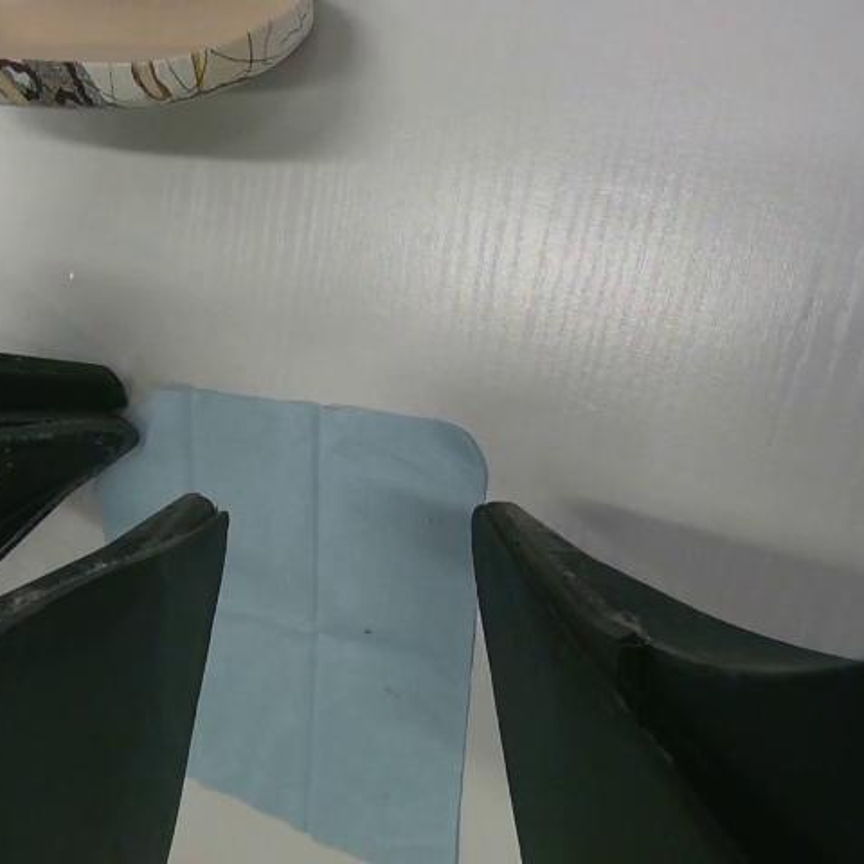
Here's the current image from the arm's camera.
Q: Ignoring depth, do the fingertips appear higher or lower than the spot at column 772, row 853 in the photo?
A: higher
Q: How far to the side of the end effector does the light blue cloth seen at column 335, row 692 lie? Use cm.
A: left by 0.4 cm
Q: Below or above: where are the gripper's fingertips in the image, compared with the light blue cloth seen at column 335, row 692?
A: above
